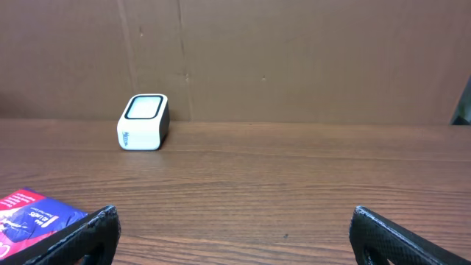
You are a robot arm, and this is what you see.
Centering the tool tip on the snack bag at (34, 216) calls for a sideways translation of 223 mm left.
The snack bag at (34, 216) sits 265 mm from the camera.
